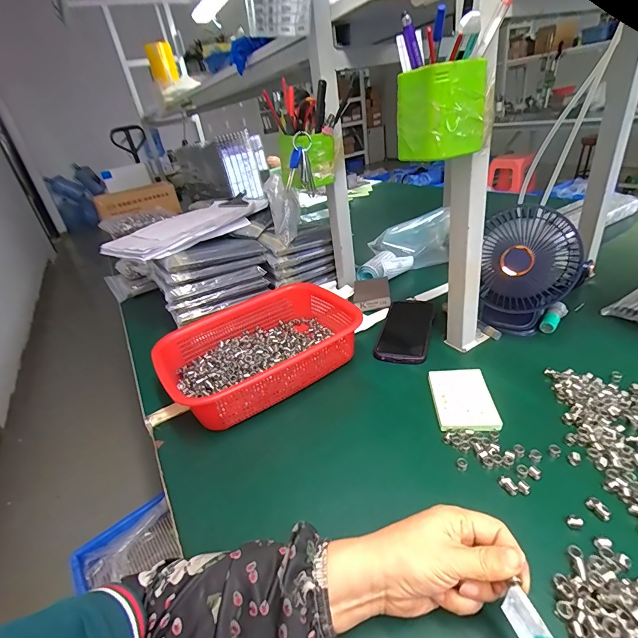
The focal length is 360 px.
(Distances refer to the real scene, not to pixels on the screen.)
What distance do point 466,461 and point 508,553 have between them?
0.145 m

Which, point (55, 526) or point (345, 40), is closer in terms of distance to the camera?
point (345, 40)

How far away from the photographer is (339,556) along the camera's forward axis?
0.261 m

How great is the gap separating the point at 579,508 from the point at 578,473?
38mm

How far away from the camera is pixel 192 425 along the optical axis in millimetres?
501

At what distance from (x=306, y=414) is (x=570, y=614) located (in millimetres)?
318

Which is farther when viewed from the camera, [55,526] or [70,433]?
[70,433]

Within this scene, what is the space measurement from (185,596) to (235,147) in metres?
1.866

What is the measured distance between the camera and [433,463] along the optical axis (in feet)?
1.305

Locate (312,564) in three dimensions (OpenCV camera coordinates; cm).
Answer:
(-0.5, 17.5, 25.9)

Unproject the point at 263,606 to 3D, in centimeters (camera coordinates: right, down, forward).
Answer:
(-3.7, 19.2, 24.3)

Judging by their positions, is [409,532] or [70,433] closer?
[409,532]

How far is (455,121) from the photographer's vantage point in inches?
14.23

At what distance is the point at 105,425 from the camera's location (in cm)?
172.2

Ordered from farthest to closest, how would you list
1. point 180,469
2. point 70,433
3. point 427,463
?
point 70,433 → point 180,469 → point 427,463

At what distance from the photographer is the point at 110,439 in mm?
1686

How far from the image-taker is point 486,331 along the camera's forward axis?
0.571m

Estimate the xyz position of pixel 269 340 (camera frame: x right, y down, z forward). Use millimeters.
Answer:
(-82, 35, 601)

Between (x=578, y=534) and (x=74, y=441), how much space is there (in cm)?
195.3

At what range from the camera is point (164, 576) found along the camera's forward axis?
267mm

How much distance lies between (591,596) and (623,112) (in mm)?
654

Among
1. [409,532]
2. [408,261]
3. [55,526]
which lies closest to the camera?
[409,532]

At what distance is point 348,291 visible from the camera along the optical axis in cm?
75.1
